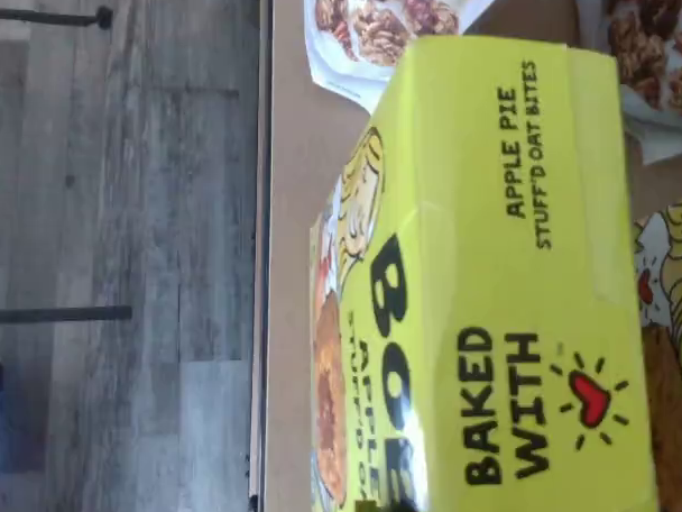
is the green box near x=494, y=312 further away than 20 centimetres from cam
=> no
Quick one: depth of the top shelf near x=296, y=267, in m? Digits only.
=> 0.284
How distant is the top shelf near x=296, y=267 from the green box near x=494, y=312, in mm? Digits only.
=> 162
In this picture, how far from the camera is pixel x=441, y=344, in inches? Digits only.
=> 5.0
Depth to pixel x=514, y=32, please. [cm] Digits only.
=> 33.5
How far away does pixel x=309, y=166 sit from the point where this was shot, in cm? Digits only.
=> 29.5
